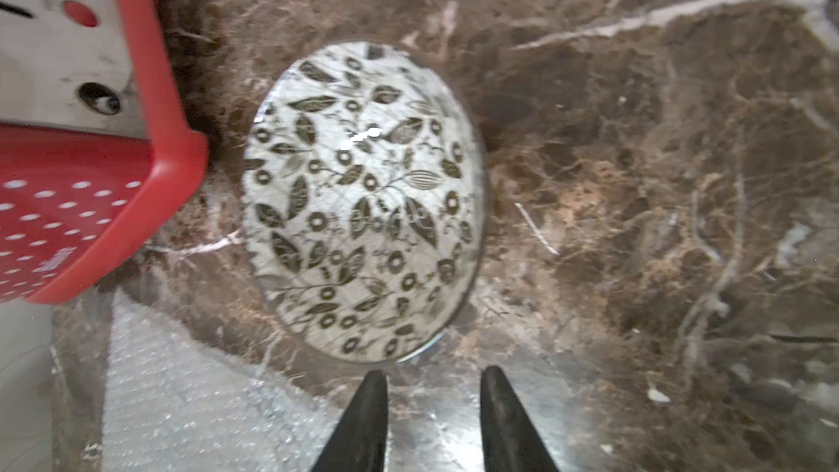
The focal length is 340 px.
In a straight line, how far is the red toaster at column 58, row 155 from the fingertips (m)? A rough figure will do.
about 0.22 metres
